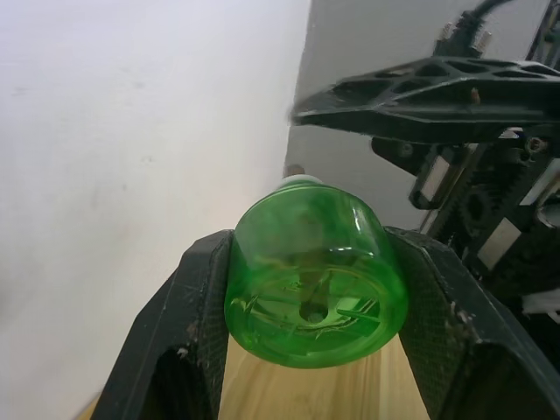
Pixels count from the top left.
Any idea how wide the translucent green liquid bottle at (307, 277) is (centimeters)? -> 4.0 centimeters
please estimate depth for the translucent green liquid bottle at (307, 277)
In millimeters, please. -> The translucent green liquid bottle at (307, 277) sits about 77 millimeters away.
